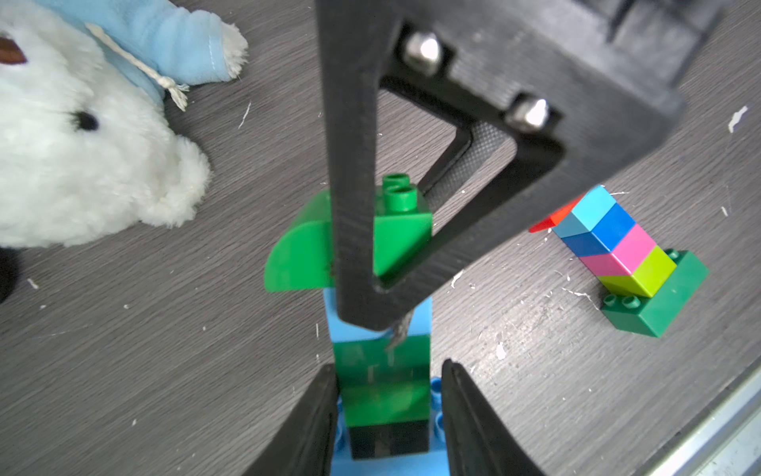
Operator: If a vertical line through the gripper splits the frame and I delete the piece lacking the blue brick at pixel column 598, row 242, is it the right or left piece that gets deleted?
Robot: Left
Operator: Suppose you list the objects from nearest to farthest relative to the camera. Is the blue brick at pixel column 598, row 242 listed later than the bright green brick at pixel column 381, row 404?
Robot: Yes
Operator: If a laser dot intended for the bright green brick at pixel column 381, row 404 fell on the blue brick at pixel column 598, row 242, would the dot be off to the right or left of where it should be?
Robot: Right
Operator: Leaving out the nearer of the blue brick at pixel column 598, row 242 and the bright green brick at pixel column 381, row 404 to the camera, is the bright green brick at pixel column 381, row 404 the one left?
Robot: No
